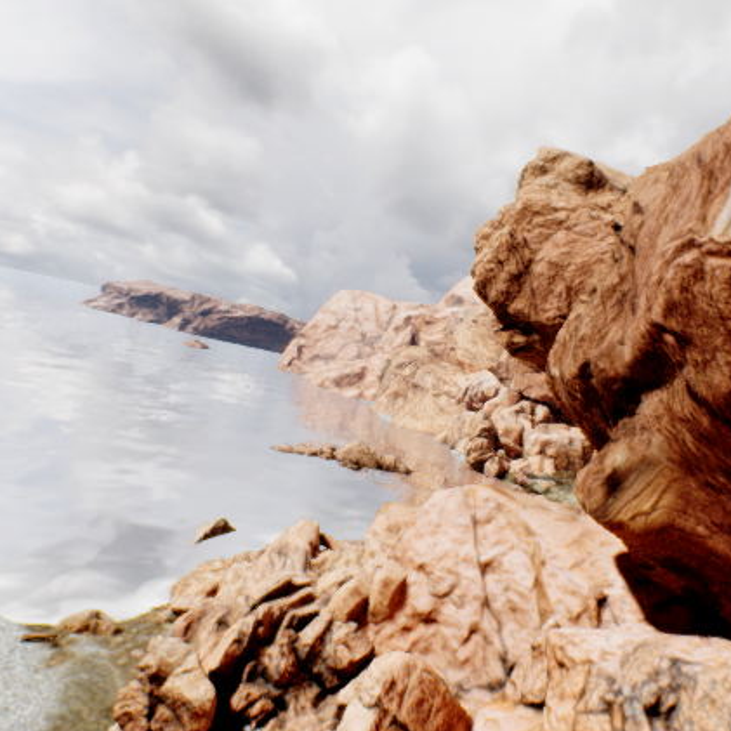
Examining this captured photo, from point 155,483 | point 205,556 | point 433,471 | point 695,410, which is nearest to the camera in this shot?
point 695,410

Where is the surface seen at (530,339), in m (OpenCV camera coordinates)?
(16.01, -2.59, 52.25)

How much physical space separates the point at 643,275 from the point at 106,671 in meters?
25.1

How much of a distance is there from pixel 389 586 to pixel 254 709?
6.53 m

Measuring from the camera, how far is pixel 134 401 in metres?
77.1

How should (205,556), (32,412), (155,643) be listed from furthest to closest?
(32,412), (205,556), (155,643)

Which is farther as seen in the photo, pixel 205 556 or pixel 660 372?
pixel 205 556

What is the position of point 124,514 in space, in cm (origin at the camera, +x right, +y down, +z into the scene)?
(-1668, 1031, 4096)

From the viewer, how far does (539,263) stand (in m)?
49.1

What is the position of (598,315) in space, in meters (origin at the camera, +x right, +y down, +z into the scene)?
(8.15, -1.78, 18.72)

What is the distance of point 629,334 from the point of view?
14546 mm

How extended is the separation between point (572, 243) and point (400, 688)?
3975 cm

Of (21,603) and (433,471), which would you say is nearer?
(21,603)

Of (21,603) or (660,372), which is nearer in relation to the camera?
(660,372)

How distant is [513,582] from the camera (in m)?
21.6

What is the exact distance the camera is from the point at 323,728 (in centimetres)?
1975

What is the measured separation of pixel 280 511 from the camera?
48.0m

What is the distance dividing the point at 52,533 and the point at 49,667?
1442 cm

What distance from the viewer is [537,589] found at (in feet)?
67.7

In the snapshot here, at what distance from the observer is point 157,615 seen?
96.2 ft

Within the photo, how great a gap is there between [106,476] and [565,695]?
134 feet

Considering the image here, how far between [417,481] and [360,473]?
7220mm

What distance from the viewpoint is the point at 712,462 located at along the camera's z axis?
1279 cm
